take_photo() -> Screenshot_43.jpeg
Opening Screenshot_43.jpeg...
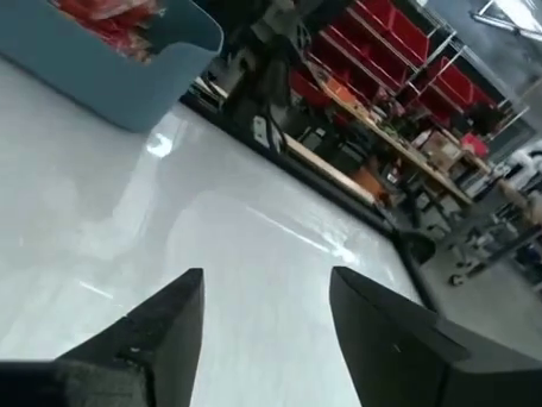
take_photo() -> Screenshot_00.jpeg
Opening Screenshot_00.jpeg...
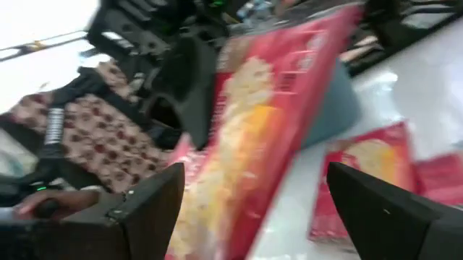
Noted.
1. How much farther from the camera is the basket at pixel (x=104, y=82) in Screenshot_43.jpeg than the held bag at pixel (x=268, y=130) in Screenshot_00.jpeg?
9.4 inches
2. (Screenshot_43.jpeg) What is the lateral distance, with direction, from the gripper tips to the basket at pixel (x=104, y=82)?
left: 5.0 inches
